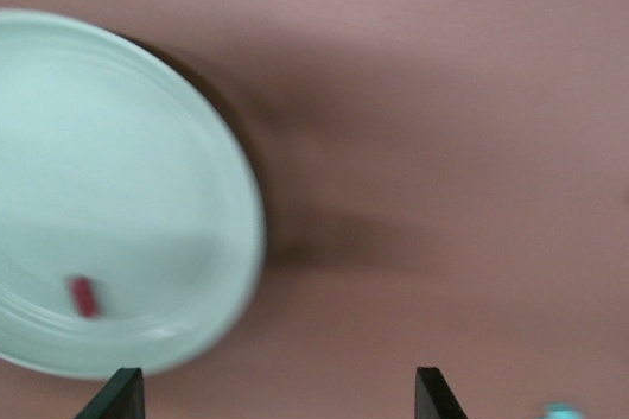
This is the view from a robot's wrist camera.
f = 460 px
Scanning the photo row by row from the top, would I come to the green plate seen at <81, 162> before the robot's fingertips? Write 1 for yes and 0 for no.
1
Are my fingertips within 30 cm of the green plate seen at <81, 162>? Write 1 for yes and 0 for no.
1
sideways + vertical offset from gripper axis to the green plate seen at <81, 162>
left: 10.8 cm / up: 7.7 cm
